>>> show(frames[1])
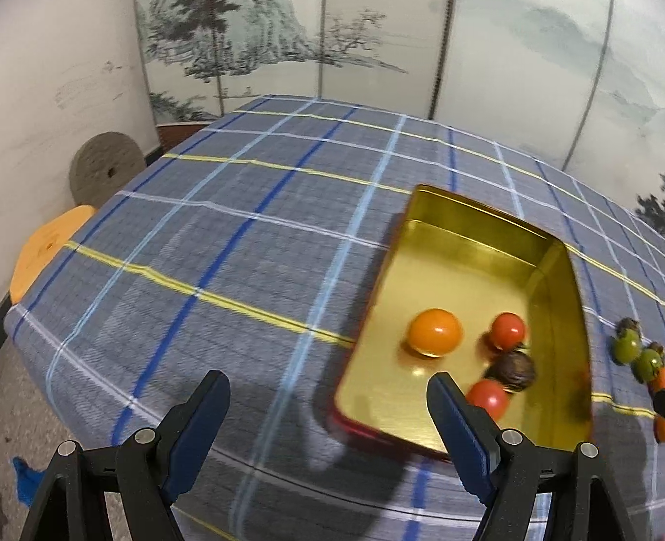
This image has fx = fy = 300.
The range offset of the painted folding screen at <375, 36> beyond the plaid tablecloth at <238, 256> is fifty-one centimetres.
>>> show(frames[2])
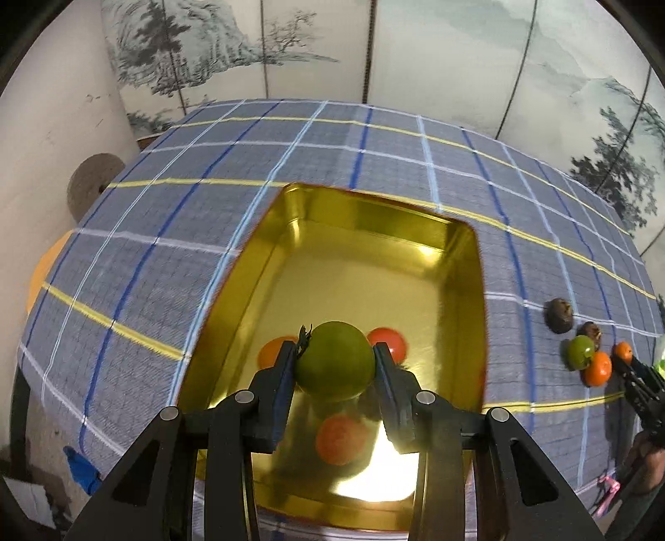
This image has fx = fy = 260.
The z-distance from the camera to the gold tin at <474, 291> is eighteen centimetres.
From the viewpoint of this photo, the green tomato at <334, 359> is ten centimetres away.
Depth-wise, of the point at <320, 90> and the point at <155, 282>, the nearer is the point at <155, 282>.
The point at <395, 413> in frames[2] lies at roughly seven centimetres from the camera.
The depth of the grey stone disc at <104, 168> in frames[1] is one hundred eleven centimetres.
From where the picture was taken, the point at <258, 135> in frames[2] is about thirty-seven centimetres away.
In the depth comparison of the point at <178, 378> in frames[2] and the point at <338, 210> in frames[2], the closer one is the point at <178, 378> in frames[2].
